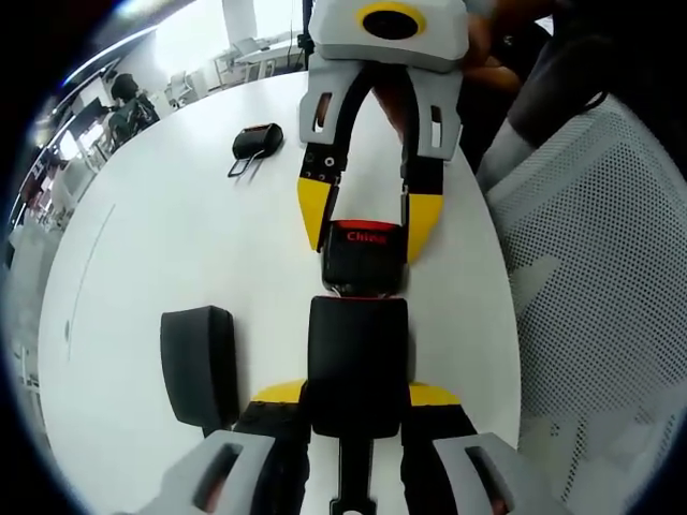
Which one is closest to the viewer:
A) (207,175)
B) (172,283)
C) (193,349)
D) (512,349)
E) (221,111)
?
(193,349)

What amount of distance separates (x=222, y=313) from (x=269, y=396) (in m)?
0.066

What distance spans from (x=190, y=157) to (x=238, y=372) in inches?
11.81

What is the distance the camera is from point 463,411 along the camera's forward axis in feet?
0.221

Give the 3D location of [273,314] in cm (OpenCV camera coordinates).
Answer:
(-5.2, 2.7, 14.0)

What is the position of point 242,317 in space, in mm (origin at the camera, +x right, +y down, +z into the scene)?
(-76, 30, 140)

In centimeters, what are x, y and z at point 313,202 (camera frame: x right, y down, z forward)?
(-2.3, -4.3, 13.0)

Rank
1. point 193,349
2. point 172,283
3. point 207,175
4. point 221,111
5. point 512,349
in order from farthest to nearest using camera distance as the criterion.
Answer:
point 221,111
point 207,175
point 172,283
point 512,349
point 193,349

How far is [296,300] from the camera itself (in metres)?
0.144

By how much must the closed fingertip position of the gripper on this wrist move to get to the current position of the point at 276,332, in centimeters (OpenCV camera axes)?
(-5.2, -2.1, 2.0)

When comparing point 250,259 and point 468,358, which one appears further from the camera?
point 250,259

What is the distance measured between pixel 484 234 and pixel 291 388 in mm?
178

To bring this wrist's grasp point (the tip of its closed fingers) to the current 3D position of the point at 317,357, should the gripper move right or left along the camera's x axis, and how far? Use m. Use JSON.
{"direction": "left", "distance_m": 0.020}

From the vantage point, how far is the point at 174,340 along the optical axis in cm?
10.2

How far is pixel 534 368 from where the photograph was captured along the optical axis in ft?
0.409

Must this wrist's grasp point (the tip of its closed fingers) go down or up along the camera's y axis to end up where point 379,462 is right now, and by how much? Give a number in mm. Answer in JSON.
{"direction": "down", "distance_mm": 55}

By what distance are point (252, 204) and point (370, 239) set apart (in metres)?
0.118

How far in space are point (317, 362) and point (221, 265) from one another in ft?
0.372

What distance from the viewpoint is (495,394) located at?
0.374 feet

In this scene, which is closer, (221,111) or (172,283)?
(172,283)

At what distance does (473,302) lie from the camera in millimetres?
142

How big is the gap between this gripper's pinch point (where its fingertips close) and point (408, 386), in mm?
31

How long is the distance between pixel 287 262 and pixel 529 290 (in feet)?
0.635

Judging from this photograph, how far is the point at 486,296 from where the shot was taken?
0.469ft

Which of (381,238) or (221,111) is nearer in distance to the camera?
(381,238)

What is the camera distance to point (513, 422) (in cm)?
10.3

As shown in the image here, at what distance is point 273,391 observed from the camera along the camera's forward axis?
8.7 cm
